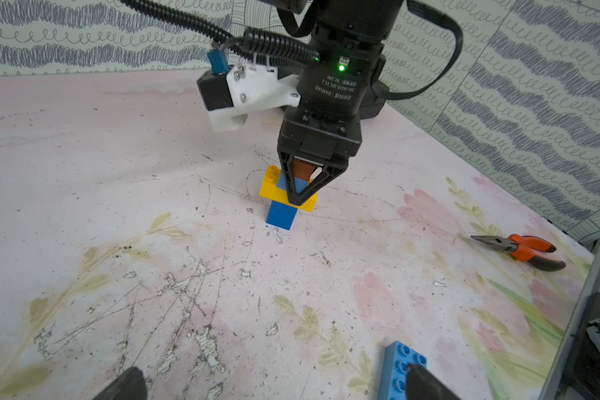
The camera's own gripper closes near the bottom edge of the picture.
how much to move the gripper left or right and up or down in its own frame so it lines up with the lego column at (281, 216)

0.8 centimetres to the right, 4.4 centimetres down

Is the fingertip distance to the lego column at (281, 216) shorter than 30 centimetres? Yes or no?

yes

